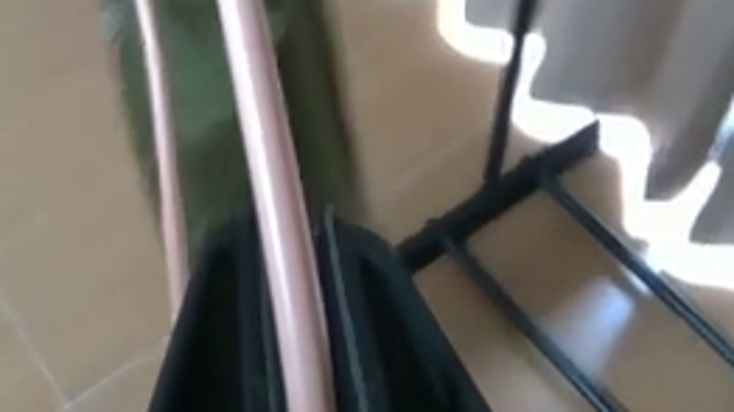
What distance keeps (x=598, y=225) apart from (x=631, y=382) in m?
0.20

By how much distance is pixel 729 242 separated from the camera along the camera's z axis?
1.13 metres

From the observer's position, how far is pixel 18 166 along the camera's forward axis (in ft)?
4.33

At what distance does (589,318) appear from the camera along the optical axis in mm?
1103

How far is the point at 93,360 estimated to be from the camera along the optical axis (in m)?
1.15

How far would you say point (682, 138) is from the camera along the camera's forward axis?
109.4 cm

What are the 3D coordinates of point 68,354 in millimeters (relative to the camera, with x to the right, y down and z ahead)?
(-393, 196, 1155)

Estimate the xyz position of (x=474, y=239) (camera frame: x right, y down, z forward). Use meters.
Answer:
(0.130, 0.045, 1.167)

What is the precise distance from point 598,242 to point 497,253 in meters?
0.12

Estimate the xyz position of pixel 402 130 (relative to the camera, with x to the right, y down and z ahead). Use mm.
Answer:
(43, -98, 1259)

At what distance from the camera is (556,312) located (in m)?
1.11

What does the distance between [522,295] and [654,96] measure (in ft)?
0.87

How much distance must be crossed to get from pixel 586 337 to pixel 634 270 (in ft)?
0.33

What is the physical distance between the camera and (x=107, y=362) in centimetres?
114.6

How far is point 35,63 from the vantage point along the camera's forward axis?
1.42 m

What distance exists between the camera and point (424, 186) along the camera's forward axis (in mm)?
1210
